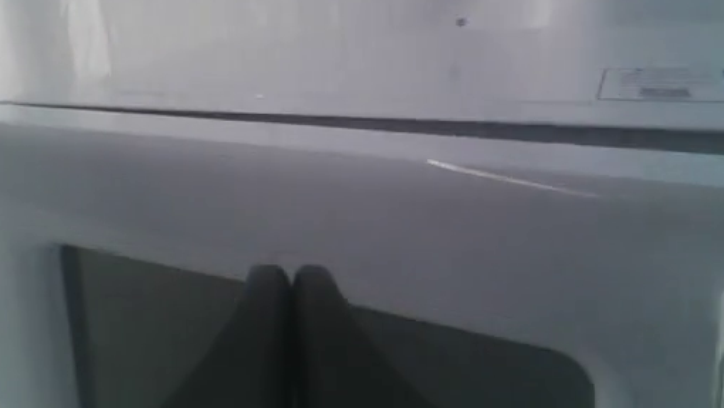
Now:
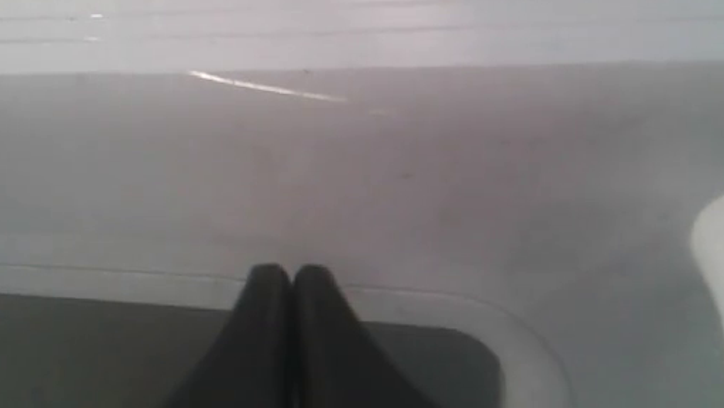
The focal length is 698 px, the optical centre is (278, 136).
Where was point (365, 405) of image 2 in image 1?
on the gripper
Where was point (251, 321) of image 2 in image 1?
on the gripper
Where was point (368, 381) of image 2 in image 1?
on the gripper
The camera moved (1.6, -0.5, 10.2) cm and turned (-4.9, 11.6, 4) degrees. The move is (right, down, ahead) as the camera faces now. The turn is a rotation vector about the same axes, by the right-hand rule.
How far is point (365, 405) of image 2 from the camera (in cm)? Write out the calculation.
In image 1: it moves with the camera, so can't triangulate
Depth ≈ 7.5 cm
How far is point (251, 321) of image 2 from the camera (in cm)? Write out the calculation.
In image 1: it moves with the camera, so can't triangulate
Depth ≈ 9.5 cm
